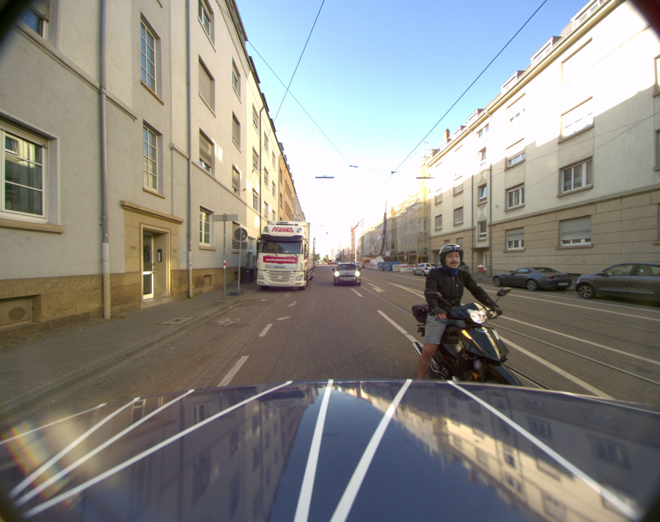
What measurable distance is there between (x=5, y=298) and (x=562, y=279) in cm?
1833

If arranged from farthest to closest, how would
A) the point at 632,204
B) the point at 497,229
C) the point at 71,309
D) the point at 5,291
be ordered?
the point at 497,229
the point at 632,204
the point at 71,309
the point at 5,291

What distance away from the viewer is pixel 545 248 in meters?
15.2

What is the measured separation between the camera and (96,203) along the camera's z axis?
5.44 meters

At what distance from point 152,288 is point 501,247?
902 inches

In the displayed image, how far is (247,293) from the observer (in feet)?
37.5

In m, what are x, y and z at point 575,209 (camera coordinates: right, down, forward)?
(14.17, -3.11, 13.45)

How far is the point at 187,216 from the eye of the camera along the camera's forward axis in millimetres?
8905

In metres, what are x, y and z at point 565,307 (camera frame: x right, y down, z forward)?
(8.39, 1.55, 8.32)

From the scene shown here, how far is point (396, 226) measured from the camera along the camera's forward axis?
44986mm

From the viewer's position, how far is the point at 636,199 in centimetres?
1079

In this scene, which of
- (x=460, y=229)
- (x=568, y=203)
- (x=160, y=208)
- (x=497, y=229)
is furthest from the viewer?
(x=460, y=229)

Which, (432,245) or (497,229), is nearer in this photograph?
(497,229)

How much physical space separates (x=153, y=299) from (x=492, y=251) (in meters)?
23.3

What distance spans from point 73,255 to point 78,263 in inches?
8.0

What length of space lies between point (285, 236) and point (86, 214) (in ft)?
23.7

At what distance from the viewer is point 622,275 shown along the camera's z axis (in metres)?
8.64

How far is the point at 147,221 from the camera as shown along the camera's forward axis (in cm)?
699

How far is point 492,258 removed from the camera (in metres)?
19.9

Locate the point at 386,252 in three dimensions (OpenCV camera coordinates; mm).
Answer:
(10677, -2147, 45059)

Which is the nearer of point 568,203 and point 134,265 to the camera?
point 134,265

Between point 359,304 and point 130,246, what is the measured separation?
7308 mm

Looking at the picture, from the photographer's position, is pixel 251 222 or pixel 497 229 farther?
pixel 497 229
